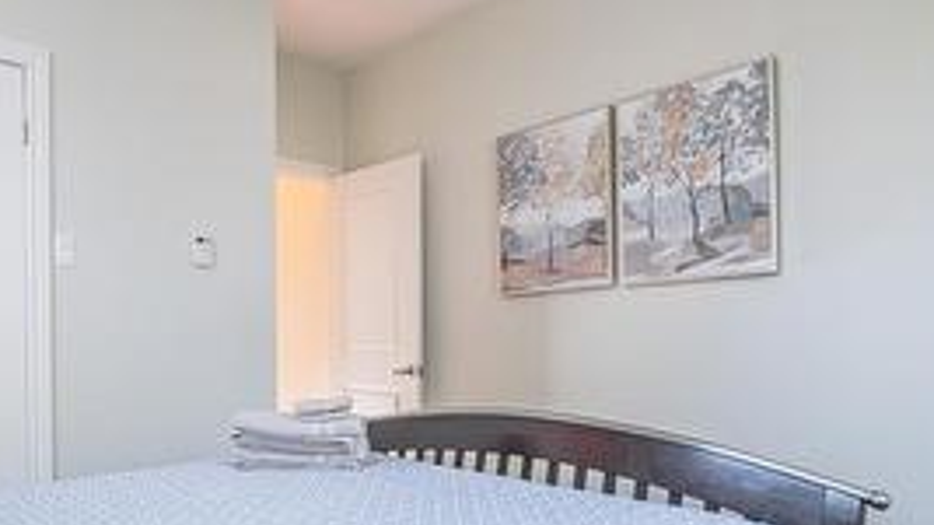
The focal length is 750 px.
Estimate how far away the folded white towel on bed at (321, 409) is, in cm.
191.9
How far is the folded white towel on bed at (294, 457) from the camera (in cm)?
181.2
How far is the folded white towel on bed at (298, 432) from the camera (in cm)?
181.8
